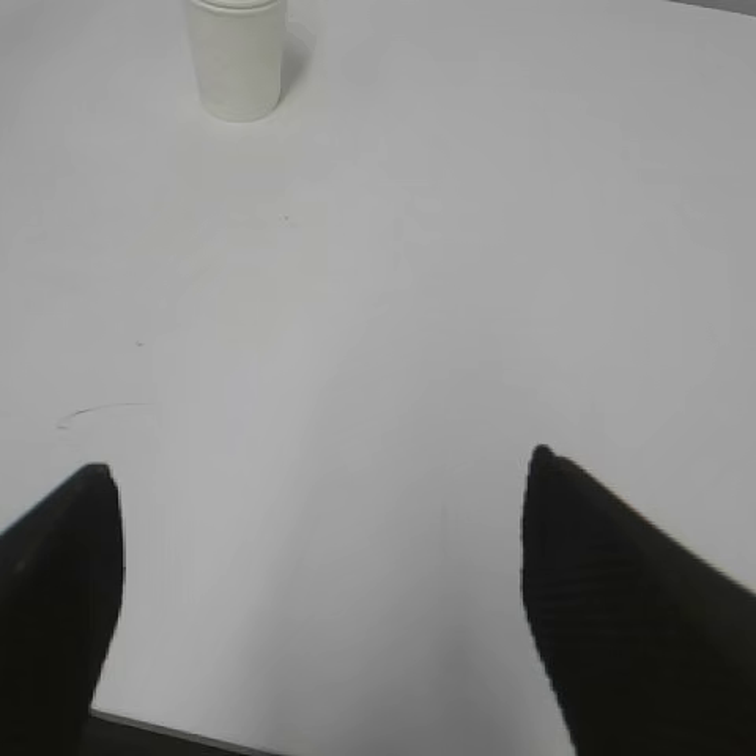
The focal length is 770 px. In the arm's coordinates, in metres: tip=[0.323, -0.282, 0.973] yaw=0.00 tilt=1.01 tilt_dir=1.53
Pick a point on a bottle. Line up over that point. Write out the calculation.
Bottle: pixel (238, 35)
Going straight down, the gripper lands at: (278, 717)
Gap right in the image ≈ -0.030 m
Gap up in the image ≈ 0.344 m
Image right, in the arm's axes = (cos(yaw), sin(yaw)) = (cos(0.00), sin(0.00)) = (1.000, 0.000)
Image up, in the arm's axes = (-sin(yaw), cos(yaw)) = (0.000, 1.000)
Move = gap right * image right + gap up * image up = -0.030 * (1.000, 0.000) + 0.344 * (0.000, 1.000) = (-0.030, 0.344) m
Target = tip + move = (0.323, -0.282) + (-0.030, 0.344) = (0.293, 0.062) m
Length of the move = sqrt((-0.030)^2 + 0.344^2) = 0.345 m
Lined up before moving (within 0.02 m)? 0.345 >= 0.02, so no
